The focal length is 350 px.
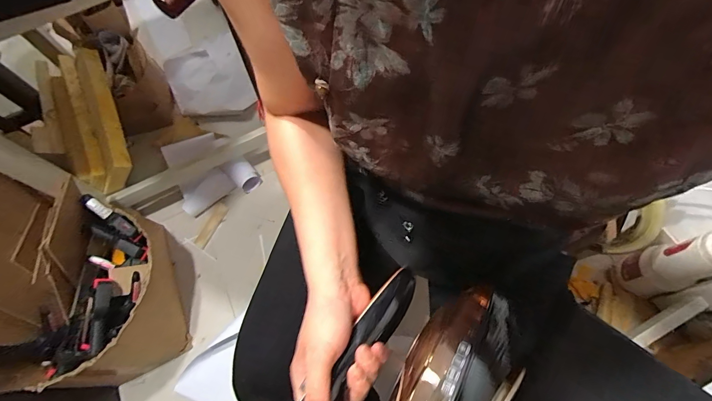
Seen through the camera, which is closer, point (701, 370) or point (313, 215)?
point (313, 215)

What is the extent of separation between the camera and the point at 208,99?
53.53 inches

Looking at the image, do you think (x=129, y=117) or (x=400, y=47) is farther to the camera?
(x=129, y=117)

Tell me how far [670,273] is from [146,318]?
1.247m

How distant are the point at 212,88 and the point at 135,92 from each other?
27.7 centimetres

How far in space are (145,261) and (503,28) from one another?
37.91 inches

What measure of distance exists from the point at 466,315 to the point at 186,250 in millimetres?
1052

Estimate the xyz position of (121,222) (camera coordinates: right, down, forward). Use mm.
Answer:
(-598, 58, 909)

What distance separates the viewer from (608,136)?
0.627 feet

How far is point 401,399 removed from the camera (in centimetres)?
25.9

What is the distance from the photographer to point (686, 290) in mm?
821

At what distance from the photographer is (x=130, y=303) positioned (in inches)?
33.11

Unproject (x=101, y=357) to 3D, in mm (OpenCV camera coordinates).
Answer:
(-552, 342, 770)

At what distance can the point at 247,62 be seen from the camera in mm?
641

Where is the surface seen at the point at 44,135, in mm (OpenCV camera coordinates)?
(-868, -182, 999)

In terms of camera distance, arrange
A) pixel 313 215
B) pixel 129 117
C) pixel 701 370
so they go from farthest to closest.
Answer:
pixel 129 117 → pixel 701 370 → pixel 313 215

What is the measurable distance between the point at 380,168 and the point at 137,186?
97.1cm

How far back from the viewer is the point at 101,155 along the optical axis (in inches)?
40.60

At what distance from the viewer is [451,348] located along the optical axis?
27.6 centimetres

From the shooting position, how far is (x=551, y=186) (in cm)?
23.0

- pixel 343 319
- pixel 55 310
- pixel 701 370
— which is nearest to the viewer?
pixel 343 319

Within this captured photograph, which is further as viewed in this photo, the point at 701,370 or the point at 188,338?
the point at 188,338

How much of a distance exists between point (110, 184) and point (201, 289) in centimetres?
39.3
